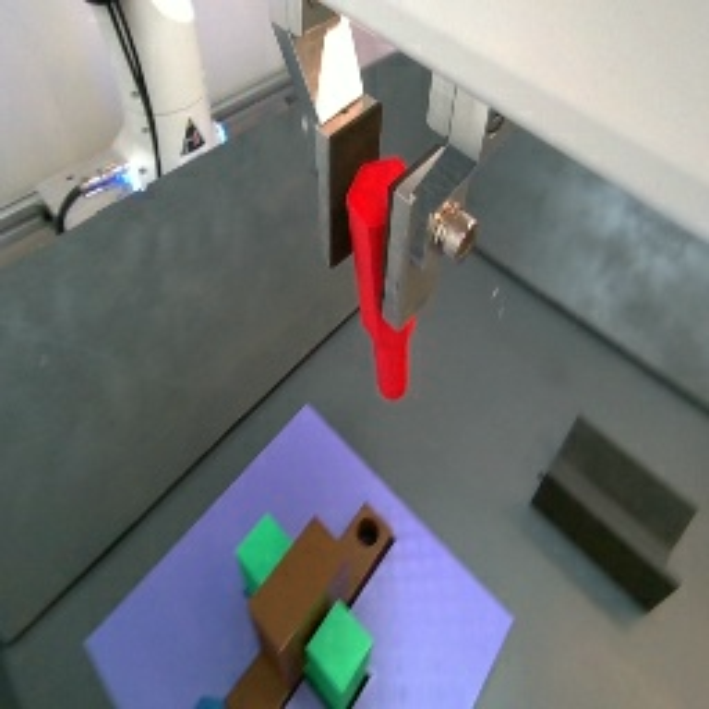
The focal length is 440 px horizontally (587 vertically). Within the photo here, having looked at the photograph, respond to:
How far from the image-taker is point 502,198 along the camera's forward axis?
2.084 ft

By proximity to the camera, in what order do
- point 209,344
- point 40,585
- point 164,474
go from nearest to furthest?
point 40,585, point 164,474, point 209,344

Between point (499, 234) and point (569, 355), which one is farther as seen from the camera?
point (499, 234)

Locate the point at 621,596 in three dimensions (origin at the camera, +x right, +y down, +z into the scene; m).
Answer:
(0.256, 0.167, 0.399)

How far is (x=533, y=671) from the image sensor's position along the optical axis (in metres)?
0.365

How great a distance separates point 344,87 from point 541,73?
0.245 ft

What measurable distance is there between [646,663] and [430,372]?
29.0cm

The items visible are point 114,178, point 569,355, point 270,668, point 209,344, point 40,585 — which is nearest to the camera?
point 270,668

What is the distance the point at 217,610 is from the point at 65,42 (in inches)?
28.17

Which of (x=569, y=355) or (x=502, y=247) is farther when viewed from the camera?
(x=502, y=247)

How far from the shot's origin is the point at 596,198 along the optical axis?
1.888ft

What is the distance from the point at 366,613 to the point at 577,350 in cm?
39.4

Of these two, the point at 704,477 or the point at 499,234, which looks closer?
the point at 704,477

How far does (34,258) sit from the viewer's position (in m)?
0.373

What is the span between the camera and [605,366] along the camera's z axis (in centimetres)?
54.5

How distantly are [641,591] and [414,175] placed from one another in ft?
1.370

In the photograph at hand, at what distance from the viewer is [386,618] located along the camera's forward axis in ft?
1.089

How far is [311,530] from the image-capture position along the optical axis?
0.927 feet

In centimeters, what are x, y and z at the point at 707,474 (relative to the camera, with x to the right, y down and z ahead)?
(39.4, 9.6, 46.8)

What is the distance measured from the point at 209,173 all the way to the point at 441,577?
1.243ft

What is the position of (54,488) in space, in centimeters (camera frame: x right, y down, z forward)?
(-25.6, 8.7, 37.7)

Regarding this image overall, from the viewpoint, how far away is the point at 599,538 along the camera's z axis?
0.396m

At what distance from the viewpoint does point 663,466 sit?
472 mm
